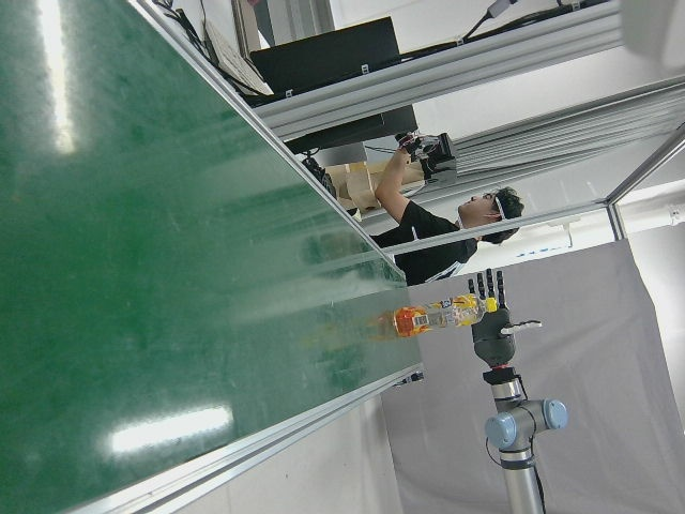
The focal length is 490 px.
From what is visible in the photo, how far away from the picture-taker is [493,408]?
1645mm

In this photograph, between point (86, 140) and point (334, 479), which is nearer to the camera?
point (86, 140)

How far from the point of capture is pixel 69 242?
19.0cm

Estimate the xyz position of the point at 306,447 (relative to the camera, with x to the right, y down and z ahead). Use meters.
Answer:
(-0.072, 0.366, 0.949)

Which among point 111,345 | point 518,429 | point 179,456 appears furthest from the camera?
point 518,429

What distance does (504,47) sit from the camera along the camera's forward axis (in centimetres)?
63.8

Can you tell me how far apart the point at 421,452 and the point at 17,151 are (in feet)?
5.592

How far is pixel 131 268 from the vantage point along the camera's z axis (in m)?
0.224

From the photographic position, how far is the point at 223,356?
29.1cm

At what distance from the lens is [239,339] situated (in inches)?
12.48

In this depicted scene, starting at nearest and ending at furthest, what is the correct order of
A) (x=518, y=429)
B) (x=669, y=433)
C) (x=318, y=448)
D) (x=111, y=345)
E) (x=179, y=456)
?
(x=111, y=345) → (x=179, y=456) → (x=318, y=448) → (x=518, y=429) → (x=669, y=433)

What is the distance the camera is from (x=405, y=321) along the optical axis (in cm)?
114.4

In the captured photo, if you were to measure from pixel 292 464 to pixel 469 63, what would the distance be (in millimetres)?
706

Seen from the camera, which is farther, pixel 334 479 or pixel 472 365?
pixel 472 365

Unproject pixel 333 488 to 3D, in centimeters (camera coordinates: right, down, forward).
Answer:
(-2.3, 49.0, 104.2)

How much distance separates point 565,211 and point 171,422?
1.708 m

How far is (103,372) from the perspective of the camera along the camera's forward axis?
0.633 feet

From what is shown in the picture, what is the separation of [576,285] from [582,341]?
18.2 centimetres

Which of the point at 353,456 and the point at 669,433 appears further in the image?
the point at 669,433

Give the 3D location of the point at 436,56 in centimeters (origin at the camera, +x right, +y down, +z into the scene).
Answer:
(12.1, -26.4, 65.1)

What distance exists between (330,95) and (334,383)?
0.388 m

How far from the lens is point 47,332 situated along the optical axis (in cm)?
17.1

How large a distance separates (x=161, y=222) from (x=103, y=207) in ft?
0.143
